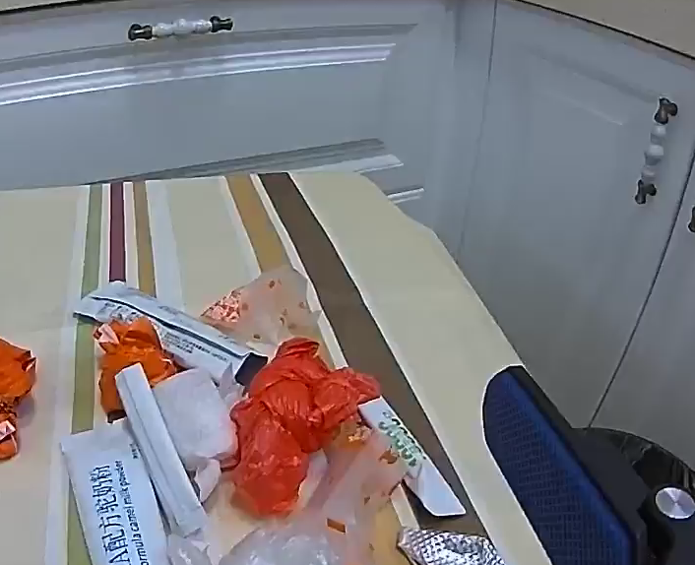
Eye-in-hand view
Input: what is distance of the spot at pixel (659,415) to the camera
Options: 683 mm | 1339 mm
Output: 683 mm
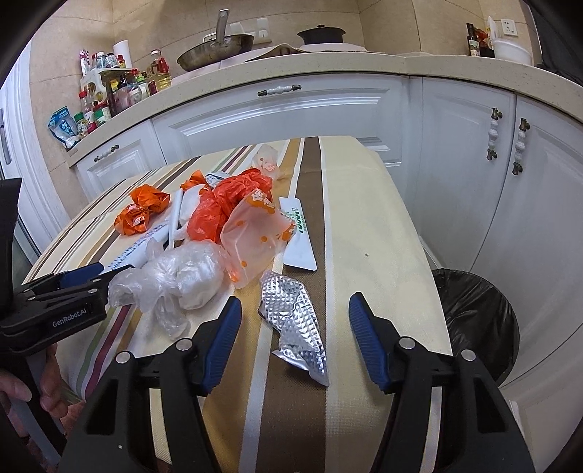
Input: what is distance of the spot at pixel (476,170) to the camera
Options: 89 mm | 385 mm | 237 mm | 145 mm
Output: 385 mm
